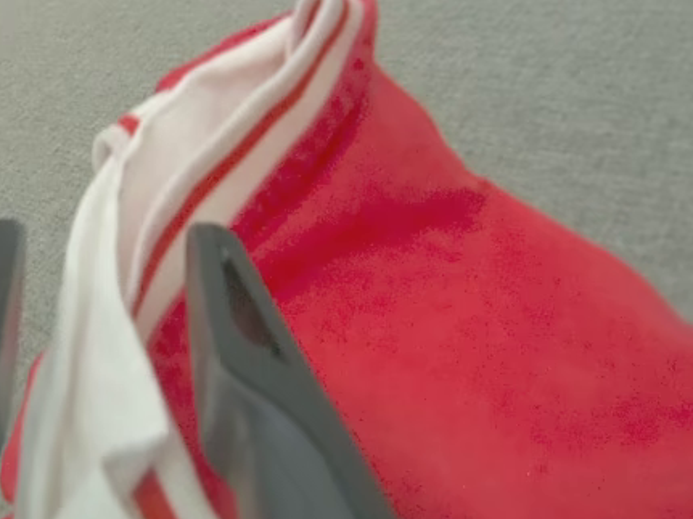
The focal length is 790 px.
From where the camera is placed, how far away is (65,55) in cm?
36.7

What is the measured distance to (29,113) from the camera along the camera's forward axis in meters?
0.323

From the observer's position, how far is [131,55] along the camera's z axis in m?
0.350

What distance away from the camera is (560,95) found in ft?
0.863

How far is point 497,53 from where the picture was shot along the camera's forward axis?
0.290 metres

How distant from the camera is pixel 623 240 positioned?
0.211 meters

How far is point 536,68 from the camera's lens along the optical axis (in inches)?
10.97
